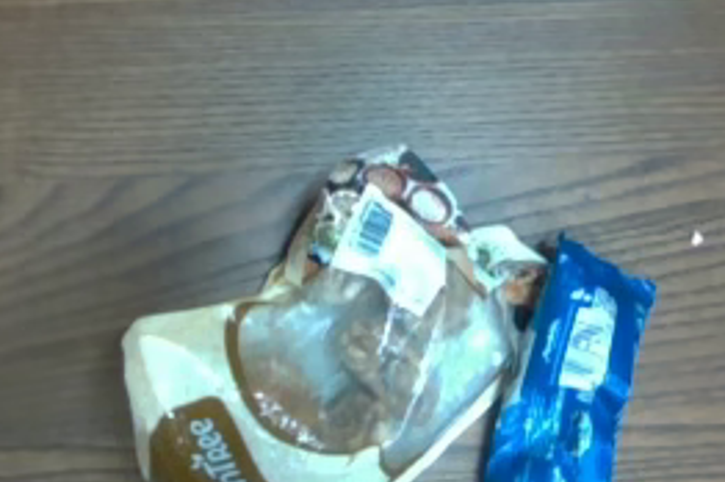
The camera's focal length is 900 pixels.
(1) Quick check: the white label @ [386, 253] wider than 6.5 centimetres? (yes/no)
Solution: No.
(2) Along whichever side is longest, how long is the white label @ [386, 253], in centimetres?
Solution: 4.9
